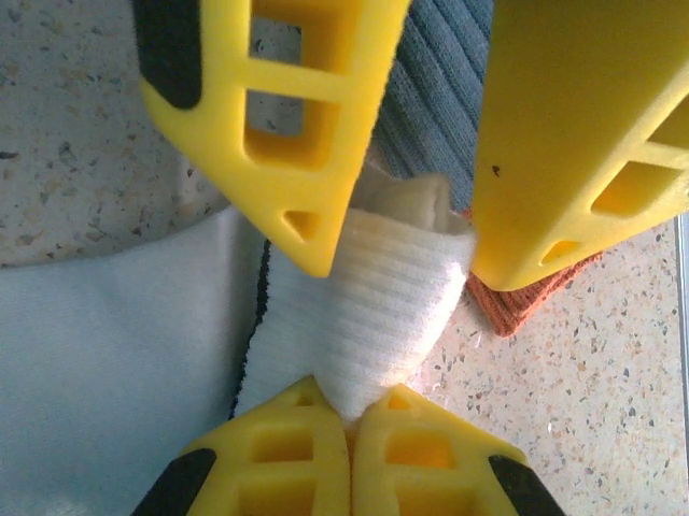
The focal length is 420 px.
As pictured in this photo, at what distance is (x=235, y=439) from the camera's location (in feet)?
0.219

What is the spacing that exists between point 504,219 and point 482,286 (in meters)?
0.060

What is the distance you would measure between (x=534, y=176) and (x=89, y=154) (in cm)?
10.3

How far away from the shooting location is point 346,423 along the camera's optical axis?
73 mm

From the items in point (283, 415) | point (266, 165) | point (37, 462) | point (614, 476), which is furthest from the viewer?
point (614, 476)

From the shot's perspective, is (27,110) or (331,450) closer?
(331,450)

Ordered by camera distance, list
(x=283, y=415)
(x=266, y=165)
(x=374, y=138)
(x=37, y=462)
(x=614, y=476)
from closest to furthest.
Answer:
(x=266, y=165) < (x=283, y=415) < (x=37, y=462) < (x=374, y=138) < (x=614, y=476)

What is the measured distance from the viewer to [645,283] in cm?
17.2

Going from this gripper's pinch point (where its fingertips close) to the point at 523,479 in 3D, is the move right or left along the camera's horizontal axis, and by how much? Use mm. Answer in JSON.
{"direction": "right", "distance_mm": 23}

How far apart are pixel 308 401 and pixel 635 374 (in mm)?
156

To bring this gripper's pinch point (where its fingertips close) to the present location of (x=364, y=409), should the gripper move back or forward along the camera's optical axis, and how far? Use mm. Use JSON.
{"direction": "back", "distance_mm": 17}

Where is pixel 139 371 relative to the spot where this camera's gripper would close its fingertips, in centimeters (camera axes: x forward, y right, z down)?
(1.4, -5.4, -0.5)

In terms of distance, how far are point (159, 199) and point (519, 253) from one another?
0.088 m

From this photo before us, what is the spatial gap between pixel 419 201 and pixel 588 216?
0.028 meters

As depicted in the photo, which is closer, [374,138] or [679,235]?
[374,138]

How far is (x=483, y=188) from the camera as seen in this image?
0.087m

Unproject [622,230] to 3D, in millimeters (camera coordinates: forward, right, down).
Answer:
(70, 47, -5)

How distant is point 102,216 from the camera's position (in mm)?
105

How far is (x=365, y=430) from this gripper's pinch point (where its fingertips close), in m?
0.024

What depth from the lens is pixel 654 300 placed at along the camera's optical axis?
0.174m

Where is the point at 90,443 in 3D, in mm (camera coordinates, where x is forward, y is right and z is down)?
(103, -63, 46)

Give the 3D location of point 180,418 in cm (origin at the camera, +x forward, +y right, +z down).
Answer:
(11.1, -4.4, 4.3)

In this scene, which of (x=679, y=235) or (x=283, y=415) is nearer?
(x=283, y=415)

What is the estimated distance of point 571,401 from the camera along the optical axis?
15.8 cm

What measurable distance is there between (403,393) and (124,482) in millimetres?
78

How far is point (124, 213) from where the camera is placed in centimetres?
10.7

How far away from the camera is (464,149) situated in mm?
128
